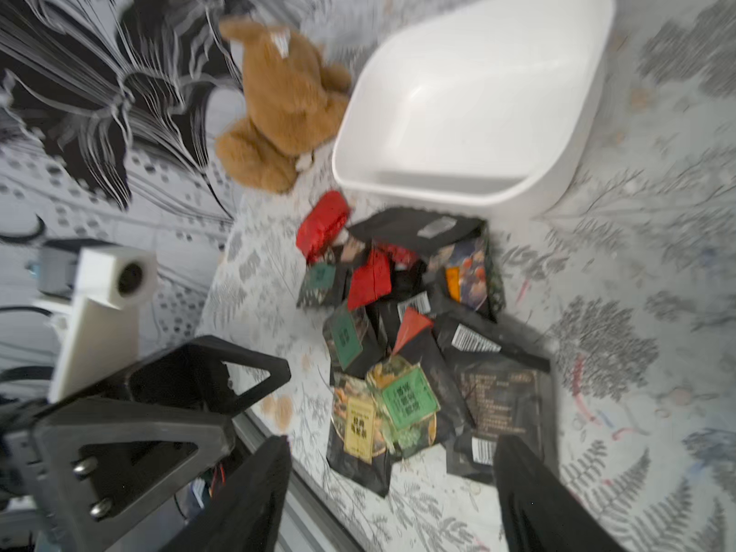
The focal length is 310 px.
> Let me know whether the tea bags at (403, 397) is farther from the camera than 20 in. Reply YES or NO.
NO
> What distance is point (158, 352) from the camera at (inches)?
8.8
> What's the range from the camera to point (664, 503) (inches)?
6.2
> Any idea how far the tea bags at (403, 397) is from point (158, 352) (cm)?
18.7
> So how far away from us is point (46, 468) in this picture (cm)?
15.3
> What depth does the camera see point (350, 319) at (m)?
0.339
